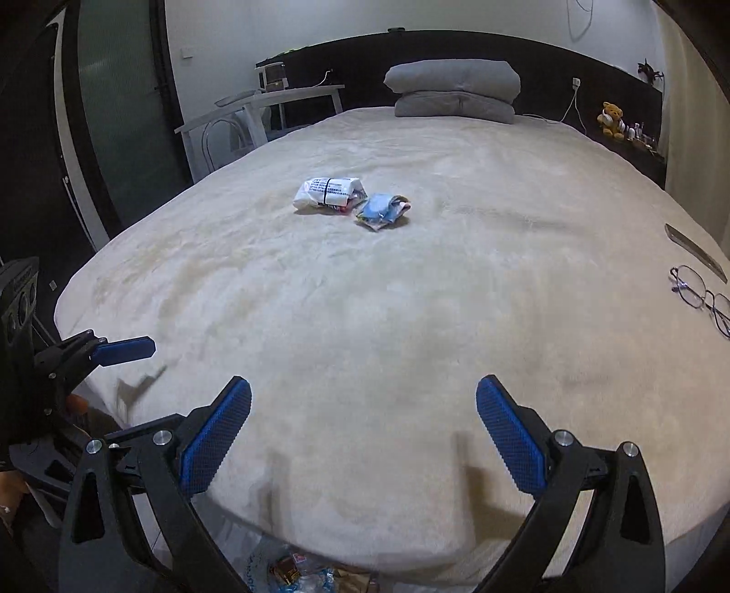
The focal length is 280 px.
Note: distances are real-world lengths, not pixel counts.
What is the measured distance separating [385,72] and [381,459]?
2.005m

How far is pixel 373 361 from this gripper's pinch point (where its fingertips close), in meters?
0.043

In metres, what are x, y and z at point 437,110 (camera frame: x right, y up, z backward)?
(0.373, 0.950, -1.105)

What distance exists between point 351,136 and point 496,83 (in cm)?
86.4

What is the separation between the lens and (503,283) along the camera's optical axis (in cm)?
19.7

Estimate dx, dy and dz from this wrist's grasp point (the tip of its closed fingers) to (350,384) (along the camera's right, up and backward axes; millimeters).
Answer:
(-8, -13, -37)

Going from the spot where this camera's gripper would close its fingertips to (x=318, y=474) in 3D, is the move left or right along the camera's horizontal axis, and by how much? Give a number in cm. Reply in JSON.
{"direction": "left", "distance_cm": 2.6}

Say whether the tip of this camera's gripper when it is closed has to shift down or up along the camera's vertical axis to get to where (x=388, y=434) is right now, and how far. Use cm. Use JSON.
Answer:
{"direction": "down", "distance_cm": 3.7}

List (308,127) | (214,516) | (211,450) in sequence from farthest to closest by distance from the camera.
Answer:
(308,127)
(214,516)
(211,450)

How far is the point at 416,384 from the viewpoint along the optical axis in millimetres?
158

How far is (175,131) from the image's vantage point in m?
1.028

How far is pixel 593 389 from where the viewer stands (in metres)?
0.127

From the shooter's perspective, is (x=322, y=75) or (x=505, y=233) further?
(x=322, y=75)

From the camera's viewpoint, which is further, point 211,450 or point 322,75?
point 322,75

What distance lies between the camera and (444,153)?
17.98 inches

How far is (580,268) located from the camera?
0.656ft

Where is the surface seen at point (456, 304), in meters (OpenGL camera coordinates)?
(0.066, -0.001, -0.187)

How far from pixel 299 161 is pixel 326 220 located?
1.011 ft

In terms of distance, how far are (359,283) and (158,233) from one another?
412mm

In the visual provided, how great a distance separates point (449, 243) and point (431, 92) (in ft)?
4.267

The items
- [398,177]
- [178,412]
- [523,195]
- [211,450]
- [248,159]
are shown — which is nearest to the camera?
[211,450]

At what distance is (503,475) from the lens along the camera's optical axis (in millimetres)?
116

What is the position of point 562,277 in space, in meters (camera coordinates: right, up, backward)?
(0.173, 0.023, -0.195)

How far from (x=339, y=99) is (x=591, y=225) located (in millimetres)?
1936

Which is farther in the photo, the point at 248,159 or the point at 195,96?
the point at 195,96

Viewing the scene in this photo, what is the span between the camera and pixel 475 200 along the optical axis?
0.309m

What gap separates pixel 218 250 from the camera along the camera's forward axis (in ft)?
0.966
